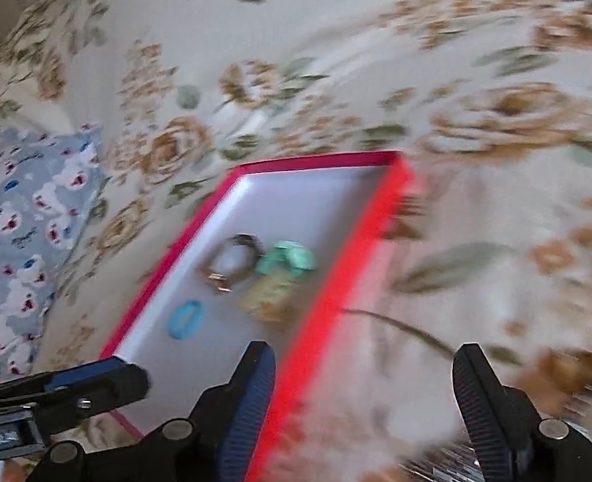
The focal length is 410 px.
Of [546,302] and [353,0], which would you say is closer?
[546,302]

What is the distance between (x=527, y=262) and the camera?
210 millimetres

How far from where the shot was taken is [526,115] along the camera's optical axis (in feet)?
0.926

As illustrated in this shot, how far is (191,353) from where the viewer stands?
33.2 centimetres

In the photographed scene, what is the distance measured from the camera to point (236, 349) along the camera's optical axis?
0.305 m

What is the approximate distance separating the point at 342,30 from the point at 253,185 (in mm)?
257

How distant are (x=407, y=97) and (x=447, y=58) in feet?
0.255

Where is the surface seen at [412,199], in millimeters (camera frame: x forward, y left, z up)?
(309, -90, 33)

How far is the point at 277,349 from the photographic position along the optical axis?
280 millimetres

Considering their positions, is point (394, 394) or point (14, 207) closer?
point (394, 394)

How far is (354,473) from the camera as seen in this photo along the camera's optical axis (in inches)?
7.25

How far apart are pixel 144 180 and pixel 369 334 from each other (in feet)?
1.933

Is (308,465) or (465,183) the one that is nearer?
(308,465)

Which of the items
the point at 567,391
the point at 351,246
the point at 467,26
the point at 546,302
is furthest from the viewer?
the point at 467,26

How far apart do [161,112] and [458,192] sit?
560mm

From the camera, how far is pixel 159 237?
533 millimetres

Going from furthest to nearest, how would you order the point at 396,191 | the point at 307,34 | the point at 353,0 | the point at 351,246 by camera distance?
the point at 307,34 > the point at 353,0 > the point at 396,191 > the point at 351,246

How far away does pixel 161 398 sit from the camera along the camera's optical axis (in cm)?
31.3

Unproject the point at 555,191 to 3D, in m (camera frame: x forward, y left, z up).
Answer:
(0.224, -0.166, 0.033)

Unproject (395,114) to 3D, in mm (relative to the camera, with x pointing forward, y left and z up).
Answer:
(394, -99, 130)

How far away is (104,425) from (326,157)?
0.338 meters

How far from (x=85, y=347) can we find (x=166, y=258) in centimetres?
21.6

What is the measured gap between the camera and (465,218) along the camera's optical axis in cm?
26.1
